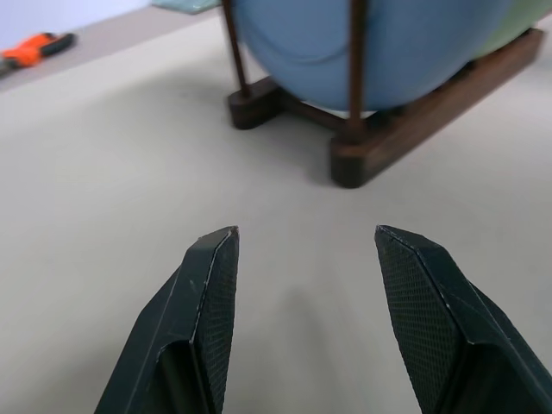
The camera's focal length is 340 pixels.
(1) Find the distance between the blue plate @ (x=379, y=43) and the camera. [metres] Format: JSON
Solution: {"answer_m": 0.139}
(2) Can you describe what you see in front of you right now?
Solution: Two dark gripper fingers reach over a pale, mostly empty surface. Ahead of them, a dark brown rack holds a rounded light blue item, with something pale green behind it. A blurry orange and black object lies off to the upper left.
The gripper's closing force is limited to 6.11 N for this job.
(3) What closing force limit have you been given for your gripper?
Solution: My gripper's closing force is limited to 6.11 N.
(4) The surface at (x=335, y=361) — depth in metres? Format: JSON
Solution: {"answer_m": 0.103}
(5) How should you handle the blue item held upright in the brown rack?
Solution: Grip its rim gently, lift straight up.
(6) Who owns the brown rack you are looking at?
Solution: I can't tell who owns the rack from this photo.
